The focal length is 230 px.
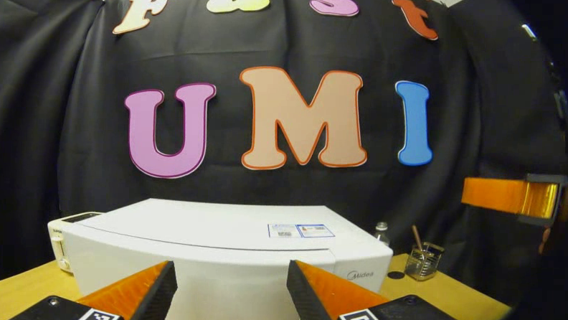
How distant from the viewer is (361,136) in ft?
1.99

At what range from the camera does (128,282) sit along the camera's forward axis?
9.0cm

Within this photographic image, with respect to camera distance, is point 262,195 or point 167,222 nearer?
point 167,222

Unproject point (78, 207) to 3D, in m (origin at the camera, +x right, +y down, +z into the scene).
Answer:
(-0.704, 0.195, 0.546)

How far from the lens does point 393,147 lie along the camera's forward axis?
624 millimetres

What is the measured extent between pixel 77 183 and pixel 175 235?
661 mm

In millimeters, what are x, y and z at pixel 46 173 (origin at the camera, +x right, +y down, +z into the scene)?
(-788, 52, 462)

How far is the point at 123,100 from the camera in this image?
1.882 feet

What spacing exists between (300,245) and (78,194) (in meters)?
0.79

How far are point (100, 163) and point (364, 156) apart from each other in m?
0.81

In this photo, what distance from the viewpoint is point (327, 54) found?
0.61 metres

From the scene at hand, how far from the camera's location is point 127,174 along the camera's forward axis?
573mm

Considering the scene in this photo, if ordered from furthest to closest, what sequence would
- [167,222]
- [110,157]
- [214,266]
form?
[110,157]
[167,222]
[214,266]

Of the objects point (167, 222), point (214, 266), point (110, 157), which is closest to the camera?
point (214, 266)

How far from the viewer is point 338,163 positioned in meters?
0.59

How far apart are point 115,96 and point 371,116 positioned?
80.2 cm

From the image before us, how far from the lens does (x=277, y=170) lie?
581 millimetres

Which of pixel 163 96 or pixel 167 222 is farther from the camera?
pixel 163 96

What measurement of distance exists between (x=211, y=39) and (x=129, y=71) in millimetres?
302

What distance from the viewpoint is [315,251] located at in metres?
0.22

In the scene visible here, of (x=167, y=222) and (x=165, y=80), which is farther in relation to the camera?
(x=165, y=80)

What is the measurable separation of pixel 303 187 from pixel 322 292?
48.4cm

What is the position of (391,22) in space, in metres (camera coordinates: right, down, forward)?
(0.421, -0.536, 0.610)
